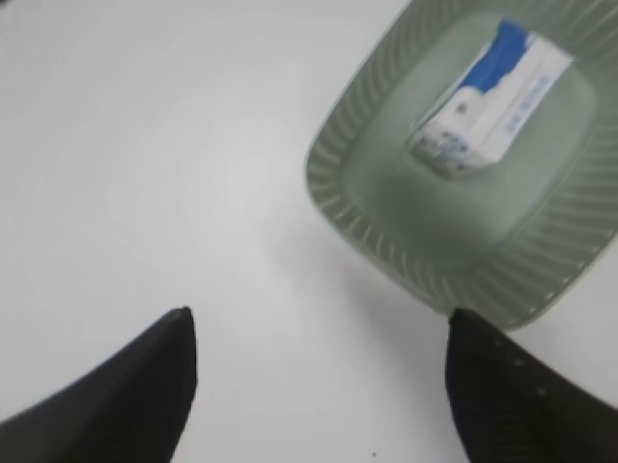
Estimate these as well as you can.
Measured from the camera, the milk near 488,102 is 10.7 inches away.
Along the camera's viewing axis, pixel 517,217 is 13.0 inches out.
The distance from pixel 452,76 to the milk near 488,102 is 2.8 inches.
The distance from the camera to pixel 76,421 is 2.8 inches.
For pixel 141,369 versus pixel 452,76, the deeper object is pixel 452,76.
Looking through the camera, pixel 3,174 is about 14.1 inches away.
